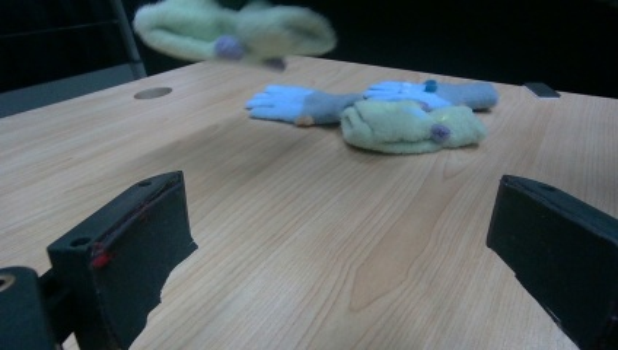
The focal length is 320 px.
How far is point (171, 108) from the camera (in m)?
0.372
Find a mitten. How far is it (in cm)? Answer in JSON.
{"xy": [300, 105], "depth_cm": 32.6}
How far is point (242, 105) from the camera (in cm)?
36.4
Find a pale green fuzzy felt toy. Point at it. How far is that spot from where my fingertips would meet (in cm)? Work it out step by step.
Where the fingertips would meet: pixel (337, 193), depth ≈ 11.2 cm
Pale green fuzzy felt toy: pixel (385, 127), depth ≈ 24.7 cm
Forward = object depth − fingertip depth = 24.7 − 11.2 = 13.5 cm
Right of the fingertips ≈ 5.0 cm
Down from the fingertips ≈ -4.3 cm
Distance = √(forward² + right² + down²) = √(13.5² + 5.0² + (-4.3)²) = 15.0 cm
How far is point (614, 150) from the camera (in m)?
0.249
